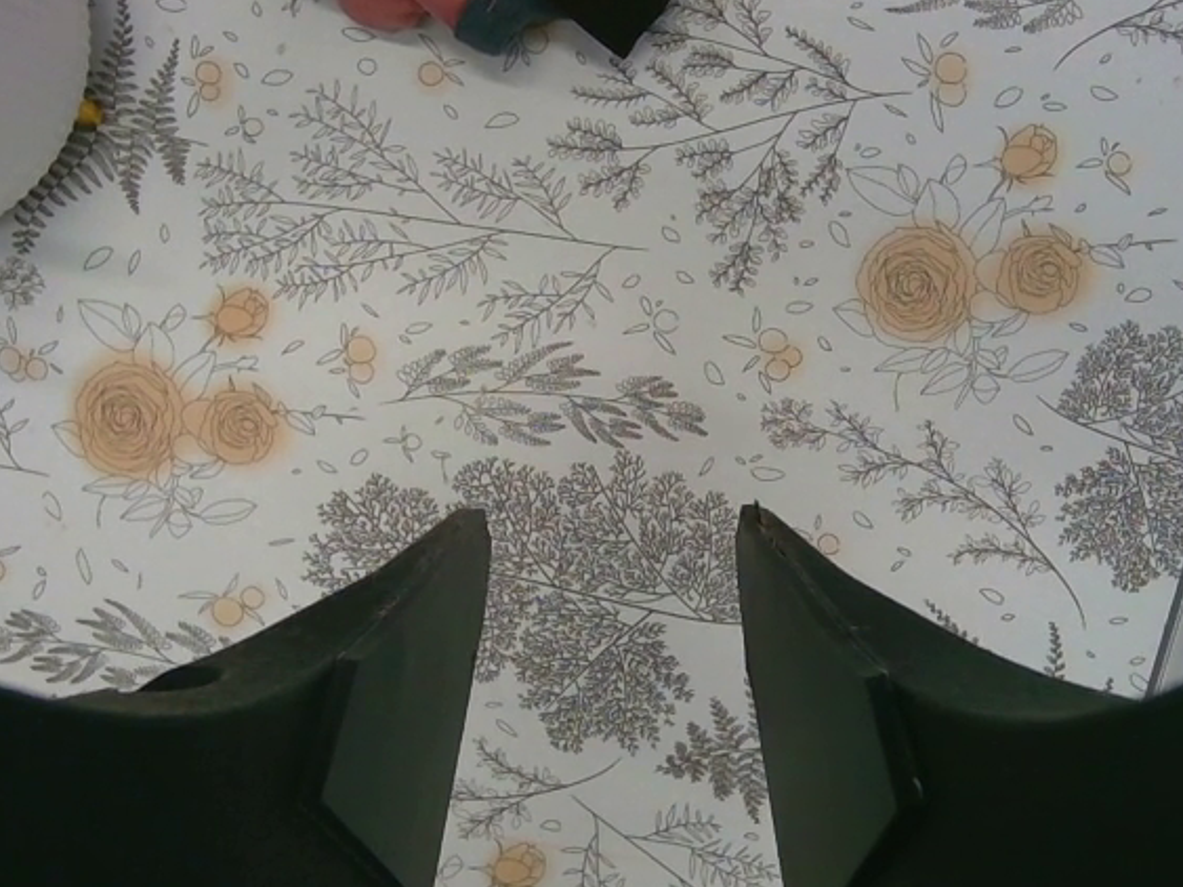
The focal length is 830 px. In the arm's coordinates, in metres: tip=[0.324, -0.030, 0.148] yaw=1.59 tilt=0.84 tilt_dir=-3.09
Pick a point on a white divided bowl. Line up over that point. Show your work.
White divided bowl: pixel (17, 11)
Going straight down, the gripper lands at: (633, 465)
Error right in the picture ≈ -0.172 m
Error up in the picture ≈ 0.132 m
Picture right, in the arm's axes = (cos(yaw), sin(yaw)) = (cos(1.59), sin(1.59)) = (-0.019, 1.000)
Picture up, in the arm's axes = (-sin(yaw), cos(yaw)) = (-1.000, -0.019)
Move = error right × picture right + error up × picture up = -0.172 × (-0.019, 1.000) + 0.132 × (-1.000, -0.019) = (-0.129, -0.175) m
New position = tip + move = (0.324, -0.030) + (-0.129, -0.175) = (0.195, -0.205) m
Distance to move = √((-0.129)² + (-0.175)²) = 0.217 m
Lined up before the move (within 0.02 m)? 0.217 ≥ 0.02, so no
